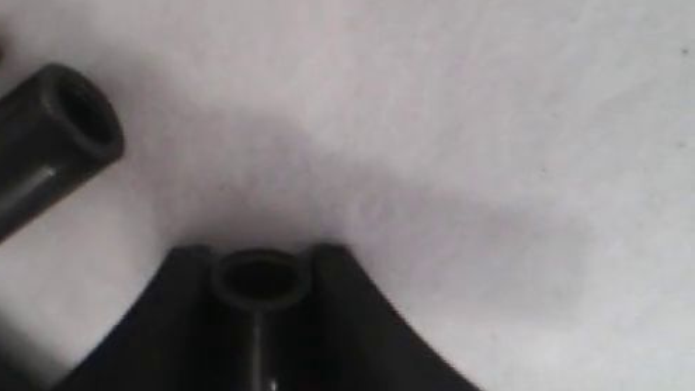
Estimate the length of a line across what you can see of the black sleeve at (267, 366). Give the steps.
Physical size ≈ 1.5 cm
Endpoints: (211, 366), (310, 366)
Size in the image = 310 − 211 = 99 px
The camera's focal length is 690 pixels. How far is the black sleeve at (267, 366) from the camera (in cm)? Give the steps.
Distance = focal length × physical size ÷ size in the image = 690 × 1.5 ÷ 99 = 10.5 cm
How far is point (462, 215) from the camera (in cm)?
11.2
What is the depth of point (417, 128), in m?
0.109
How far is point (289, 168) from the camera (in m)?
0.114
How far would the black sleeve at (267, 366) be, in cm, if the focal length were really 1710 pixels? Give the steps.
Distance = focal length × physical size ÷ size in the image = 1710 × 1.5 ÷ 99 = 25.9 cm
